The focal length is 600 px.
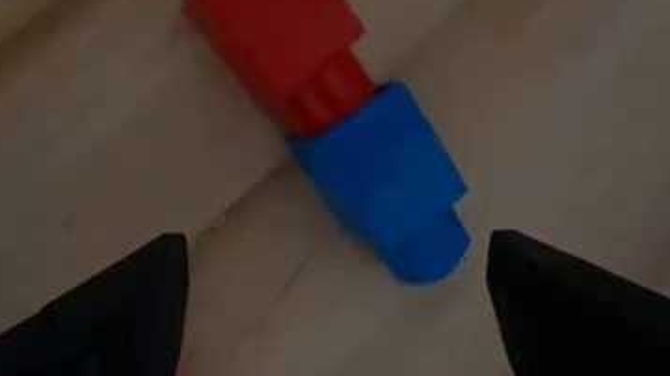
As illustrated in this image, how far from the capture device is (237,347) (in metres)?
0.192

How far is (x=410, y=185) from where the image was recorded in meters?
0.170

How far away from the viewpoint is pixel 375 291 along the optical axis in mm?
205

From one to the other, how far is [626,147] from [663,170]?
0.020 m

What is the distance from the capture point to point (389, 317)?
208 millimetres

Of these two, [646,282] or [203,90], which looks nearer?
[203,90]

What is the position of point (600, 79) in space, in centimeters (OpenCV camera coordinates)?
(9.6, -4.0, 22.4)

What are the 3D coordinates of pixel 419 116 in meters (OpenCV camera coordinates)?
(0.023, -0.020, 0.169)

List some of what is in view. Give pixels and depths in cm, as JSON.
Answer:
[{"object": "blue block", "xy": [388, 179], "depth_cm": 16.7}, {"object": "red block", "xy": [270, 12], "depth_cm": 15.2}]

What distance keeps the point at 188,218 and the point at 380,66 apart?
78mm

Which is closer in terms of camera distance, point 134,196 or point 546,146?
point 134,196

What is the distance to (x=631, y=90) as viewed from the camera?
0.228m

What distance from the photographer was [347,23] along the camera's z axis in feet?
0.523

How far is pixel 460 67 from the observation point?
206mm

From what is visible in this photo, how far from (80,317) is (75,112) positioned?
0.116 metres

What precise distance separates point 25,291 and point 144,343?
0.365ft

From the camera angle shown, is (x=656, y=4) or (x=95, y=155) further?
(x=656, y=4)

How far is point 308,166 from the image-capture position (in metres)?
0.175
